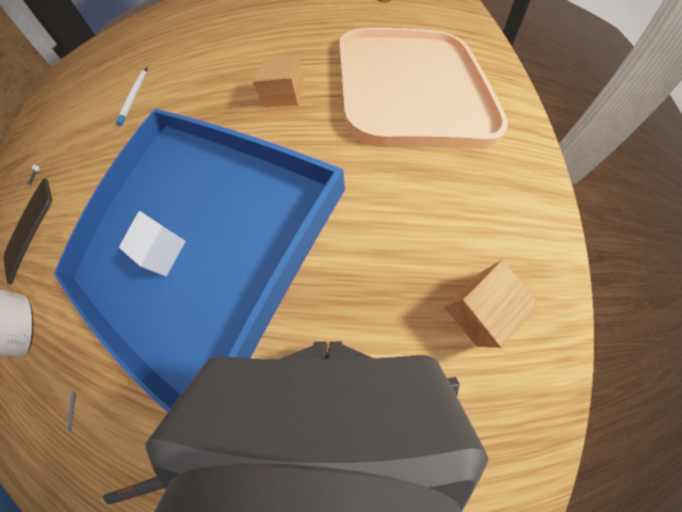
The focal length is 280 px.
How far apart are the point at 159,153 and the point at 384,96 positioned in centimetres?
20.4

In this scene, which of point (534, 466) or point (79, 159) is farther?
point (79, 159)

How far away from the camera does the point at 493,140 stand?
180mm

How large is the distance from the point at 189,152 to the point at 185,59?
0.18 m

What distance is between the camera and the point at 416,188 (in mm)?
183

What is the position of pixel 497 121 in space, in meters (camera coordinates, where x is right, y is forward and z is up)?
(0.131, 0.193, 0.113)

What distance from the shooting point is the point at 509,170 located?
18.4 centimetres

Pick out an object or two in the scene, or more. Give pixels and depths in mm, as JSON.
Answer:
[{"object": "pen", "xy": [133, 491], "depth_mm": 119}, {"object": "cube", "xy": [491, 306], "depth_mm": 126}, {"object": "block", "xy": [151, 244], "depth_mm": 149}, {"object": "phone", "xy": [29, 229], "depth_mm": 199}, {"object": "tray", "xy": [218, 258], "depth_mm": 174}]

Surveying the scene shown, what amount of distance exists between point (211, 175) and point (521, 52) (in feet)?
7.86

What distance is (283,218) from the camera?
179mm

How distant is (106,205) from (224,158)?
0.13 m

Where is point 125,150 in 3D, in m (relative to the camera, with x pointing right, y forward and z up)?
(-0.192, 0.187, 0.093)

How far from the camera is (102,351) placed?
0.533 ft

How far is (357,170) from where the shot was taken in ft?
0.62

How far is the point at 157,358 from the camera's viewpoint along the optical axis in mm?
157

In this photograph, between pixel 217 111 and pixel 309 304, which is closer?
pixel 309 304

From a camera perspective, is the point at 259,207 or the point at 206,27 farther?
the point at 206,27

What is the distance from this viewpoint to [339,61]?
22.8cm
